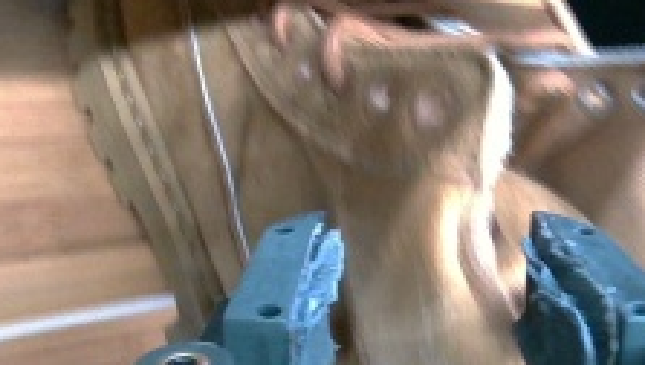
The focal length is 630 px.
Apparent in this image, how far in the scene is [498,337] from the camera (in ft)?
0.353

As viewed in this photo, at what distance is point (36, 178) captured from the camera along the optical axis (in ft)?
0.712

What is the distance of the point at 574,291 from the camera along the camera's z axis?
0.085 m

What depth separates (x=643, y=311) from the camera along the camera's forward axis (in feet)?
0.237

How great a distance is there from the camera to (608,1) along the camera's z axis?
850mm

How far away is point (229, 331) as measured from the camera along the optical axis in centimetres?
7.4

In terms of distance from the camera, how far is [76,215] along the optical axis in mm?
216

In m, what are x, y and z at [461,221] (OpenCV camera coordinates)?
(0.025, 0.007, 0.110)

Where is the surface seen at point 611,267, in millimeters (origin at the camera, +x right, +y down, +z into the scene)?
(40, 12, 84)

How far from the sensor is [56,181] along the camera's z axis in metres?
0.219

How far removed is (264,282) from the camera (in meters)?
0.083

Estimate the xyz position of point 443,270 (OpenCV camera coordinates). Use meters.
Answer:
(0.022, 0.016, 0.109)
